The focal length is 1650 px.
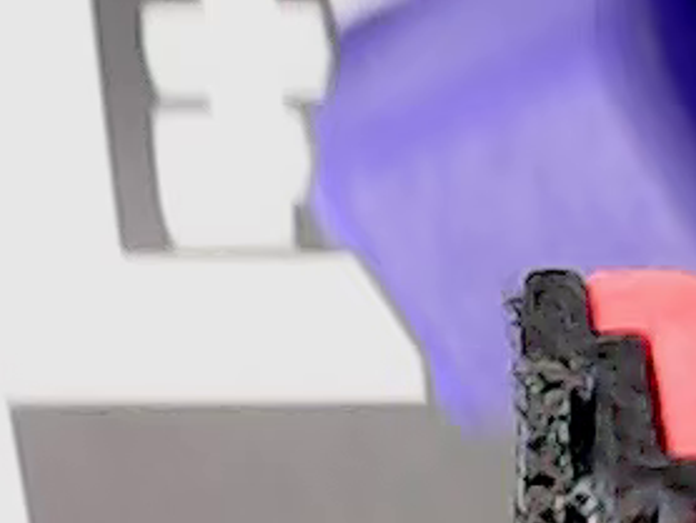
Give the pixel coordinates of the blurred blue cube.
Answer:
(539, 143)

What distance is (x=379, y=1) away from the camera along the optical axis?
142 millimetres

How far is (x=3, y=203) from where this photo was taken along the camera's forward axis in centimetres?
15.6

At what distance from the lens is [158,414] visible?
6.36 inches

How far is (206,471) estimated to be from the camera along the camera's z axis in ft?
0.535
